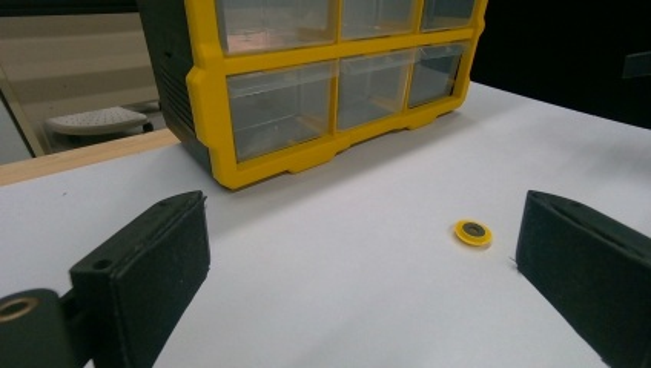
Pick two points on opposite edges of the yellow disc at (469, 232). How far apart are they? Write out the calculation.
Physical span ≈ 2.9 cm
Endpoints: (454, 228), (491, 238)
Span in pixels = sqrt((491 - 454)^2 + (238 - 228)^2) = 38 px
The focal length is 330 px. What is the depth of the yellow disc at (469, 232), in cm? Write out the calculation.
Depth = focal length * physical span / span in pixels = 330 * 2.9 / 38 = 25.2 cm
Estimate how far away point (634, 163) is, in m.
0.392
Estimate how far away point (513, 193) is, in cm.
32.9
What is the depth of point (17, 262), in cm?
23.2
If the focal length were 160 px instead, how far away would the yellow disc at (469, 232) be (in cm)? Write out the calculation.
Depth = focal length * physical span / span in pixels = 160 * 2.9 / 38 = 12.2 cm
